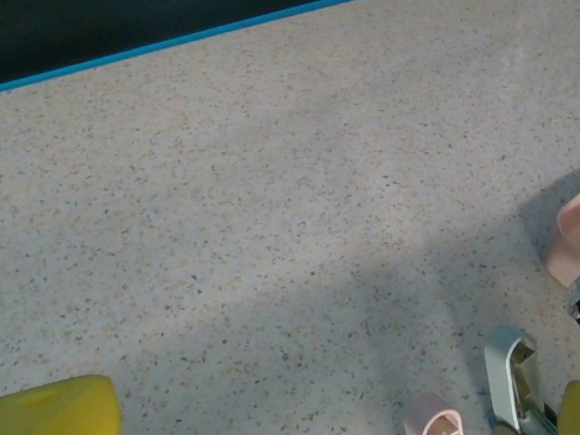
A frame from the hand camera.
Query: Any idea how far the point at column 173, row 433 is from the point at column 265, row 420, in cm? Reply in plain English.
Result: Approximately 5.0 cm.
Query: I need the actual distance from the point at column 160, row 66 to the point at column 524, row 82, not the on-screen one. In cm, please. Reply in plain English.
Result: Best guess: 36.3 cm.
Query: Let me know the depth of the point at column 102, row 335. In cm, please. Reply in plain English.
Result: The camera is 30.5 cm from the point at column 102, row 335.
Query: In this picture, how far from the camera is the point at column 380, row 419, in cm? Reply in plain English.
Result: It's about 26.8 cm away.
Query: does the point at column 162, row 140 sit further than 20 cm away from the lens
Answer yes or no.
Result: Yes.
